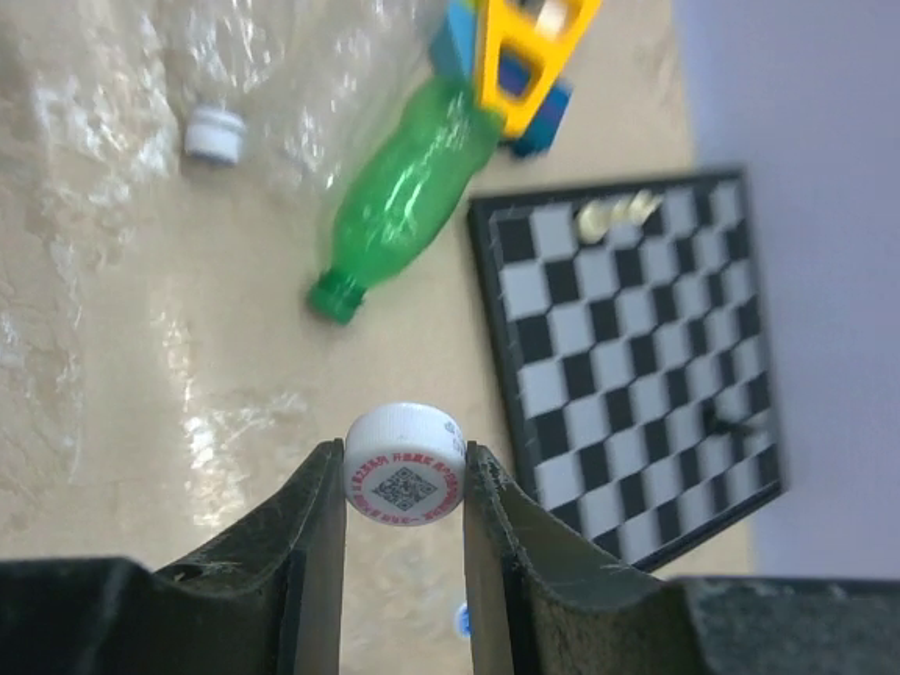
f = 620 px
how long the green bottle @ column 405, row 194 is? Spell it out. Sixteen centimetres.
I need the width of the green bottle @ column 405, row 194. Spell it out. Six centimetres.
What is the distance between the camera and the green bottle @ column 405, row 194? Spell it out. Thirty-five centimetres.
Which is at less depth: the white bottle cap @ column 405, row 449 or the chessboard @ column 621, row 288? The white bottle cap.
